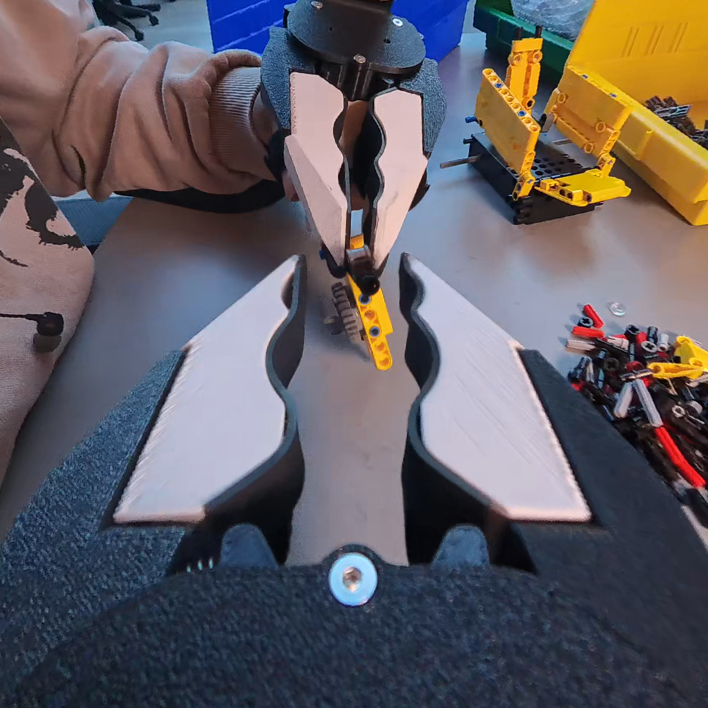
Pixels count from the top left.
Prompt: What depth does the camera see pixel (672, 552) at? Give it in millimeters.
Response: 62 millimeters.

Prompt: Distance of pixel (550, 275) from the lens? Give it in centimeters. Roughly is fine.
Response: Its depth is about 28 centimeters.

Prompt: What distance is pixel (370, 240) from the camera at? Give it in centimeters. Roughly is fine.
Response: I'd estimate 17 centimeters.

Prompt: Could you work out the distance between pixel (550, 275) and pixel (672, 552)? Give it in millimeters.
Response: Best guess: 246 millimeters.

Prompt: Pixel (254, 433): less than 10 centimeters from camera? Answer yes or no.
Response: Yes

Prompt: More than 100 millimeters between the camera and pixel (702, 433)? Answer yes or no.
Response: Yes

